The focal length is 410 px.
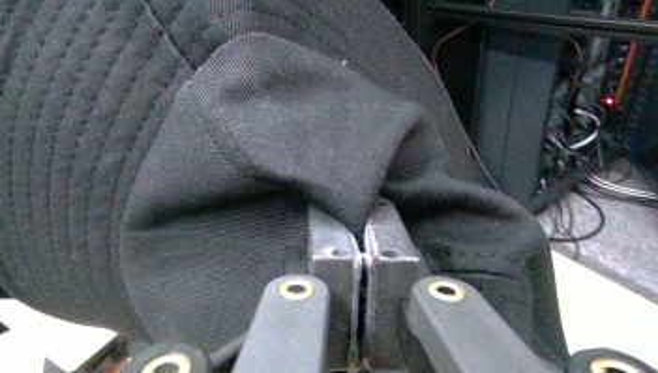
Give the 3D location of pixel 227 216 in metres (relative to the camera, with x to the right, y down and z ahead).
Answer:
(-0.026, 0.008, 0.104)

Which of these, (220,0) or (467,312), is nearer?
(467,312)

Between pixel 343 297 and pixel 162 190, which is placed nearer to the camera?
pixel 343 297

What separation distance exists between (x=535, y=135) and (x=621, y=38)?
0.43 m

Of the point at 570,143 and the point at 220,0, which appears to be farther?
the point at 570,143

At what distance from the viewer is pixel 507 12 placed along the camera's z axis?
121.0 centimetres

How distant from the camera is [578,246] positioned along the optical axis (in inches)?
56.89

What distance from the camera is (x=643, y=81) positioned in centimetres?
160.9

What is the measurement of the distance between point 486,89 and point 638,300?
1.10 metres

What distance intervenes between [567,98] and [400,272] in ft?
5.55

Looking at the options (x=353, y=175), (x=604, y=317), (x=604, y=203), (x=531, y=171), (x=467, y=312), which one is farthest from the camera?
(x=604, y=203)

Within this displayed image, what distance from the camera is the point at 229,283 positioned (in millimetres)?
100

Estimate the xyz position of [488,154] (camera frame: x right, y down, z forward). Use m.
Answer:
(0.595, -0.119, 1.564)

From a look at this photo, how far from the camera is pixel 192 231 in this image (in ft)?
0.35

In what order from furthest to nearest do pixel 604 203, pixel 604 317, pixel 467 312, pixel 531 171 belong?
pixel 604 203
pixel 531 171
pixel 604 317
pixel 467 312

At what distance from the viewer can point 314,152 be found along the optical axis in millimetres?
96

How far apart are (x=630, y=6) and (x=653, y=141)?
20.41 inches

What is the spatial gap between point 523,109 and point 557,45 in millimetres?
223

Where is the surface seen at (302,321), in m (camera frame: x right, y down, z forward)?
(-0.004, 0.021, 0.062)

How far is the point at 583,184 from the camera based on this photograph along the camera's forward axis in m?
1.71

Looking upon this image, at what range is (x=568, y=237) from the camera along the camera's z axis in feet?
4.86

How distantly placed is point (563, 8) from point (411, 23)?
0.42m

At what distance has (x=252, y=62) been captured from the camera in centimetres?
10.0
